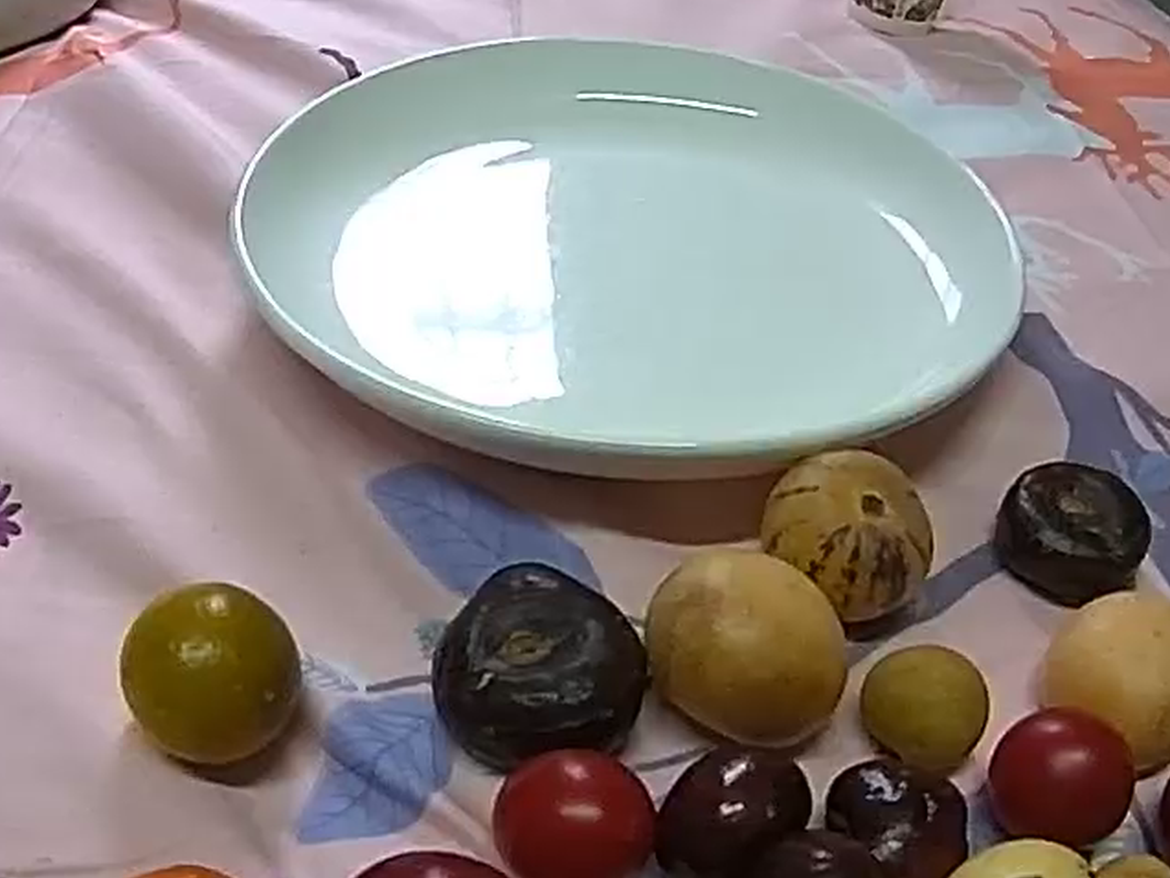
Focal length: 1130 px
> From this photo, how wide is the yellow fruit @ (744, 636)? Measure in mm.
46
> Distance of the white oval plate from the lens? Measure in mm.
370
